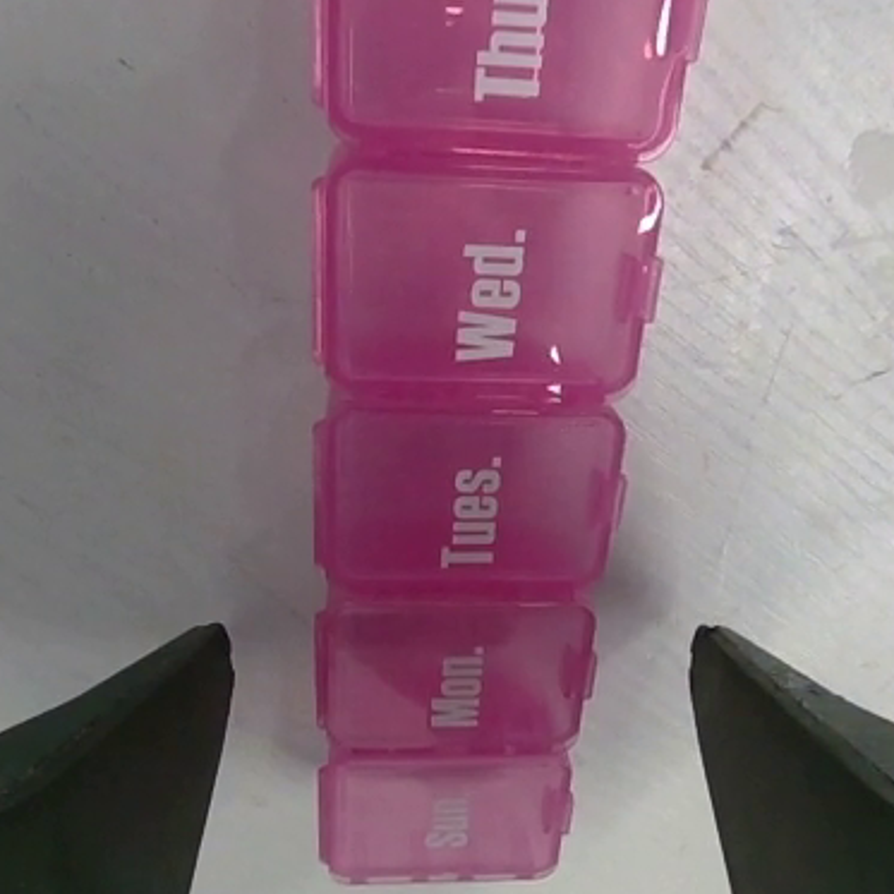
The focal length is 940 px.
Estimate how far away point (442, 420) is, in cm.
11.7
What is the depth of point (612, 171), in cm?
10.5
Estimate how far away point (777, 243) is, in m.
0.132
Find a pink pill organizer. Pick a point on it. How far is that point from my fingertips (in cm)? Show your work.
Where the fingertips would meet: pixel (460, 648), depth ≈ 14.9 cm
Pink pill organizer: pixel (509, 51), depth ≈ 9.7 cm
Forward = object depth - fingertip depth = 9.7 - 14.9 = -5.2 cm
Right of the fingertips ≈ 0.6 cm
Down from the fingertips ≈ -6.8 cm
Total distance = √(forward² + right² + down²) = √((-5.2)² + 0.6² + (-6.8)²) = 8.6 cm
